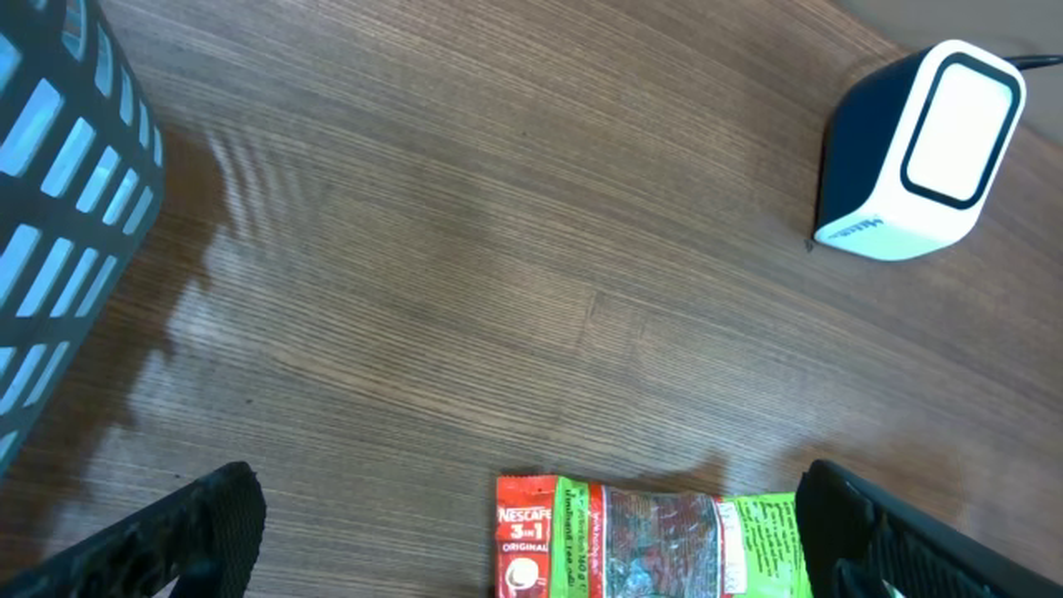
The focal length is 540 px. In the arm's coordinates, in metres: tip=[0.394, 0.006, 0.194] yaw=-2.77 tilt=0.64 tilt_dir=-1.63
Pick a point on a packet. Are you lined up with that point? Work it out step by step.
Packet: pixel (595, 540)
Where the gripper would land if lowered straight down: (415, 404)
Offset right in the image ≈ 0.102 m
Offset up in the image ≈ -0.075 m
Image right, in the arm's axes = (cos(yaw), sin(yaw)) = (cos(-2.77), sin(-2.77)) = (-0.932, -0.363)
Image up, in the arm's axes = (-sin(yaw), cos(yaw)) = (0.363, -0.932)
Move = offset right × image right + offset up × image up = 0.102 × (-0.932, -0.363) + (-0.075) × (0.363, -0.932) = (-0.122, 0.033) m
New position = tip + move = (0.394, 0.006) + (-0.122, 0.033) = (0.272, 0.039) m
Length of the move = √((-0.122)² + 0.033²) = 0.126 m
Lined up (within 0.02 m)? 0.126 ≥ 0.02, so no
